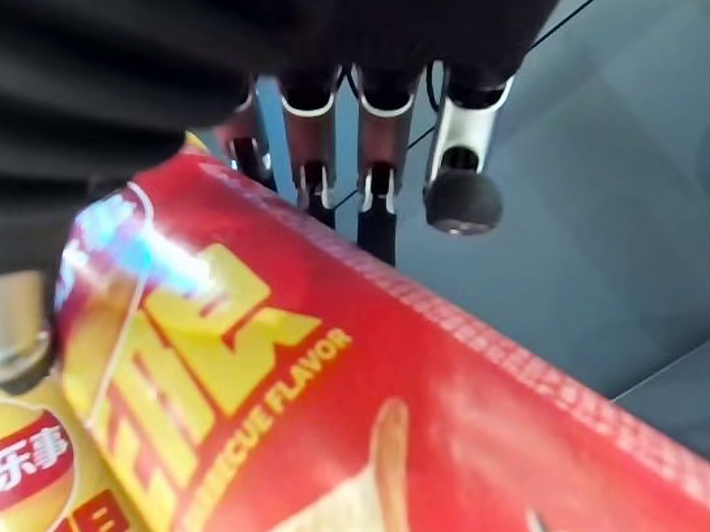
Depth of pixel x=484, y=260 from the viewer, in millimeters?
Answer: 398 mm.
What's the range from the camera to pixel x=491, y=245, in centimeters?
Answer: 39.6 cm.
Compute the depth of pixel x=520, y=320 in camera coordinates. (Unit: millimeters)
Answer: 396 mm.
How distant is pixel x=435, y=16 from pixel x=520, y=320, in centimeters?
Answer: 37.5 cm.
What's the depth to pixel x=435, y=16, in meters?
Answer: 0.062 m.
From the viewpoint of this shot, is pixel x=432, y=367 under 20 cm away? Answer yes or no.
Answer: Yes.
